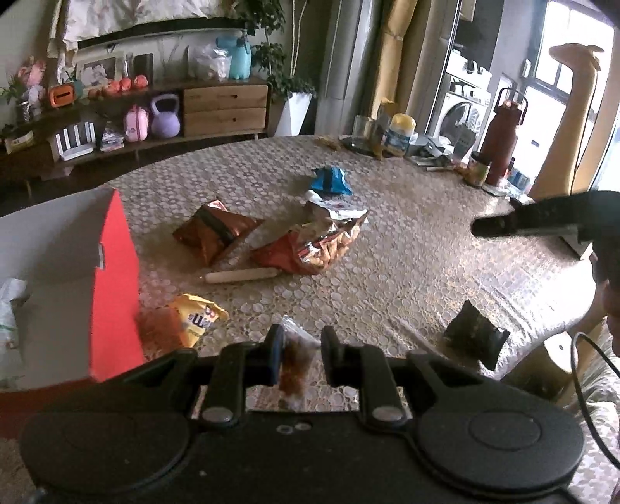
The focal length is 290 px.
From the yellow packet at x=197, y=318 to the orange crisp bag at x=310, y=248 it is 12 cm.
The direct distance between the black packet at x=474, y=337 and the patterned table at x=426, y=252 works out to 17 cm.
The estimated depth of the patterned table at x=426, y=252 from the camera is 41 cm.
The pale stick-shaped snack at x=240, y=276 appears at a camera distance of 32 cm.
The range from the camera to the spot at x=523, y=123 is 58 cm.
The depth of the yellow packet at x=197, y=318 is 25 cm.
